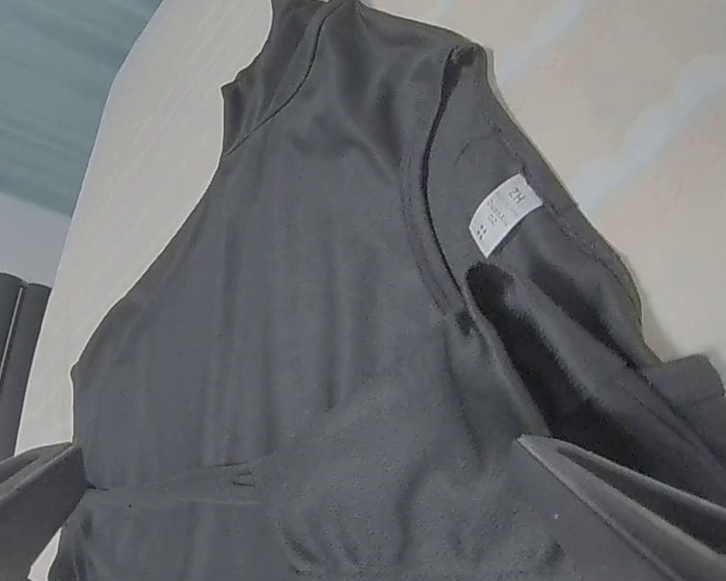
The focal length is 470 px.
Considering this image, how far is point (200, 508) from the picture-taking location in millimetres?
274

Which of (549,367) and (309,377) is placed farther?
(309,377)

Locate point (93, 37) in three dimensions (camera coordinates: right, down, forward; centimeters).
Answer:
(-104.3, -97.7, 146.8)

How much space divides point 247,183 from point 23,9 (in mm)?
1797

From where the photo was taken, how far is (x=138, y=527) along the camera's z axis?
12.83 inches

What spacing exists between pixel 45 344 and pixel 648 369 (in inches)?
40.32

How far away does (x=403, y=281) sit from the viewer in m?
0.213

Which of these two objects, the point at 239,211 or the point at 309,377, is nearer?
the point at 309,377

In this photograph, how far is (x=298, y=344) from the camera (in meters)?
0.251

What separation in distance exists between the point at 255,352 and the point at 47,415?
2.045ft

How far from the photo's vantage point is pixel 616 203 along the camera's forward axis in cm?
15.5

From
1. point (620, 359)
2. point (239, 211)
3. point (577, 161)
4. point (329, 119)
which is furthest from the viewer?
point (239, 211)

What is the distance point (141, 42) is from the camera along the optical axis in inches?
46.44

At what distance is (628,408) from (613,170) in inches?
3.23

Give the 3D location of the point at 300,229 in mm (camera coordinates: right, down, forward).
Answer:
(-37, -36, 277)

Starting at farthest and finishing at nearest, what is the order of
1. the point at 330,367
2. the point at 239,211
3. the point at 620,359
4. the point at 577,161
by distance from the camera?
the point at 239,211 → the point at 330,367 → the point at 577,161 → the point at 620,359

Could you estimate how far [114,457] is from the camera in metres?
0.400

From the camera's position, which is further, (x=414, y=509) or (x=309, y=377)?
(x=309, y=377)

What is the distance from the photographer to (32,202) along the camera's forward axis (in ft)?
7.535

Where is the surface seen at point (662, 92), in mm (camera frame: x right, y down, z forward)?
(110, -66, 147)

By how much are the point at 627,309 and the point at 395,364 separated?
9.4 centimetres

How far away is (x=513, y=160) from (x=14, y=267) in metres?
2.800

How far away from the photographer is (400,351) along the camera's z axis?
204 millimetres
